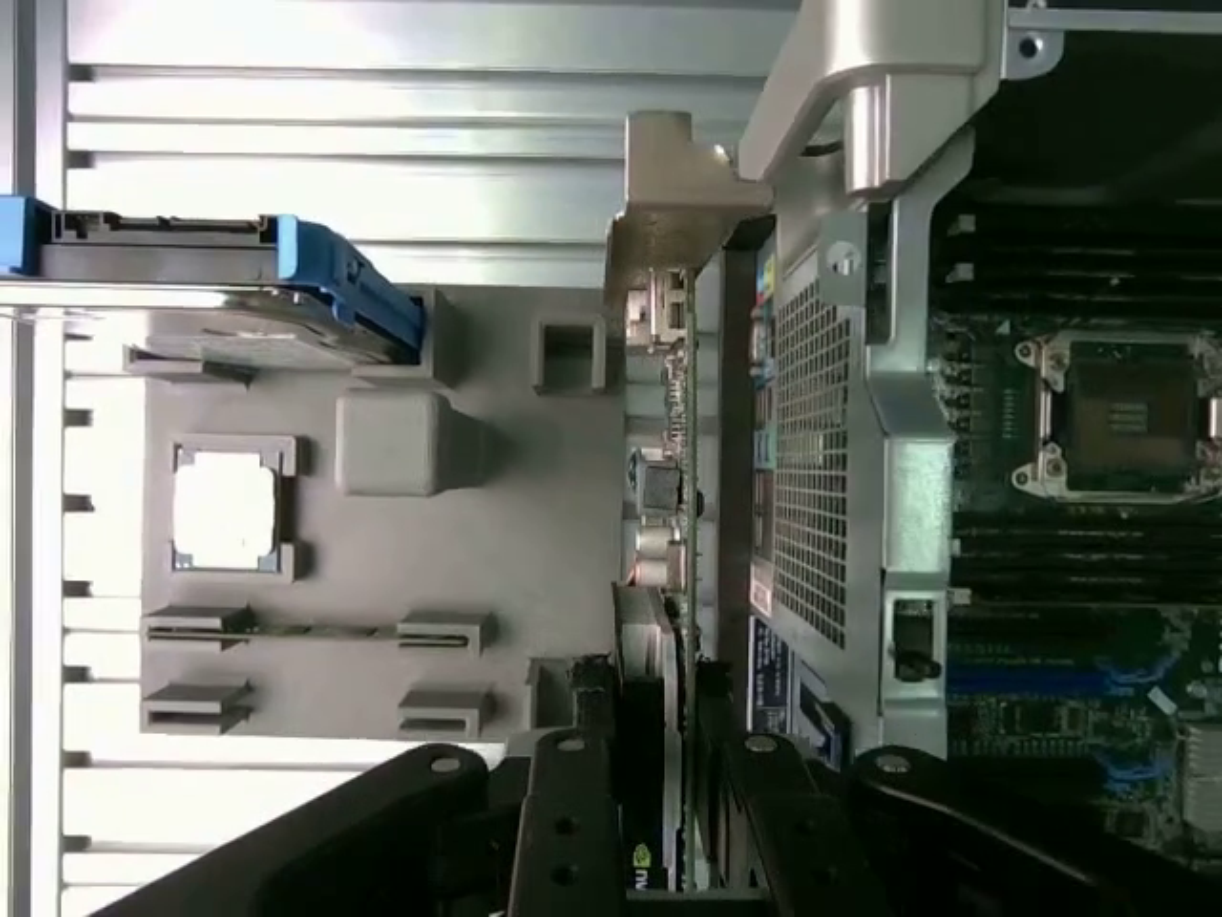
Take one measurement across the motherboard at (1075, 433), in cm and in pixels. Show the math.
True span ≈ 26.5 cm
Opposite edges: (1075, 207), (1075, 807)
Span in pixels = 807 − 207 = 600 px
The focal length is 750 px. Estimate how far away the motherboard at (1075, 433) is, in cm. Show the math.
Distance = focal length × true span / span in pixels = 750 × 26.5 / 600 = 33.1 cm
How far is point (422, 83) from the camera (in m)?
0.345
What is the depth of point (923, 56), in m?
0.178
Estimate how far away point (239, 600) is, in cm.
33.6
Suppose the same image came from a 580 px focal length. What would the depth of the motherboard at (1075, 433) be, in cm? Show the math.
Distance = focal length × true span / span in pixels = 580 × 26.5 / 600 = 25.6 cm
